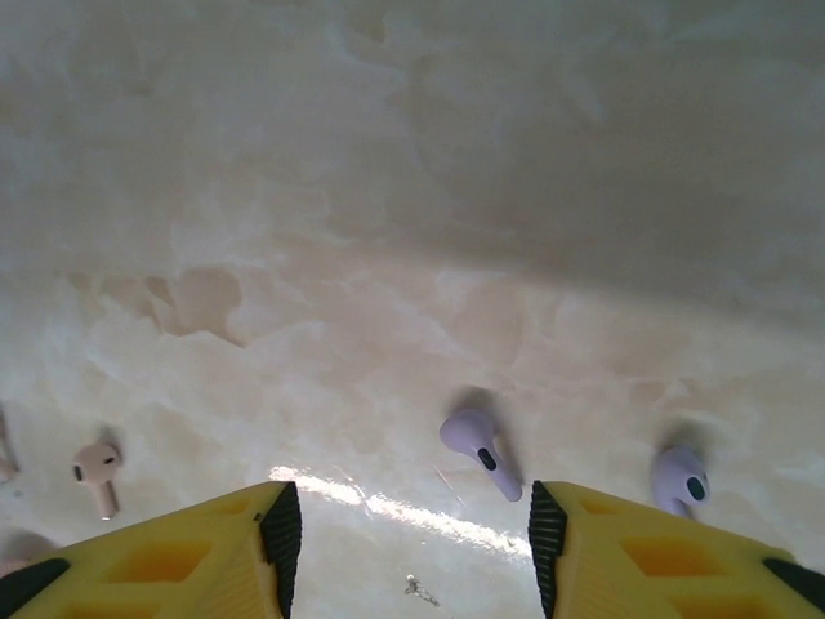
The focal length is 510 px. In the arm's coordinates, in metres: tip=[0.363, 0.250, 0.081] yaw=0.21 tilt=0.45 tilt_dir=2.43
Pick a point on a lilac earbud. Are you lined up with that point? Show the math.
Lilac earbud: at (480, 446)
Spot straight below the gripper: (471, 412)
Offset right in the picture: about 0.003 m
Offset up in the picture: about -0.008 m
Picture right, in the arm's axes = (cos(yaw), sin(yaw)) = (cos(0.21), sin(0.21)) = (0.978, 0.208)
Picture up, in the arm's axes = (-sin(yaw), cos(yaw)) = (-0.208, 0.978)
Move = offset right * picture right + offset up * picture up = 0.003 * (0.978, 0.208) + (-0.008) * (-0.208, 0.978) = (0.005, -0.007) m
Goal = tip + move = (0.363, 0.250) + (0.005, -0.007) = (0.368, 0.243) m
Length of the move = sqrt(0.005^2 + (-0.007)^2) = 0.009 m
Lined up (within 0.02 m)? 0.009 < 0.02, so yes
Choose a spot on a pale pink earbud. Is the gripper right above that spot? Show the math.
Pale pink earbud: at (98, 466)
Spot straight below the gripper: (471, 412)
Offset right in the picture: about -0.142 m
Offset up in the picture: about -0.031 m
Picture right, in the arm's axes = (cos(yaw), sin(yaw)) = (cos(0.21), sin(0.21)) = (0.978, 0.208)
Picture up, in the arm's axes = (-sin(yaw), cos(yaw)) = (-0.208, 0.978)
Move = offset right * picture right + offset up * picture up = -0.142 * (0.978, 0.208) + (-0.031) * (-0.208, 0.978) = (-0.132, -0.060) m
Goal = tip + move = (0.363, 0.250) + (-0.132, -0.060) = (0.231, 0.190) m
Length of the move = sqrt((-0.132)^2 + (-0.060)^2) = 0.145 m
Lined up (within 0.02 m)? 0.145 >= 0.02, so no
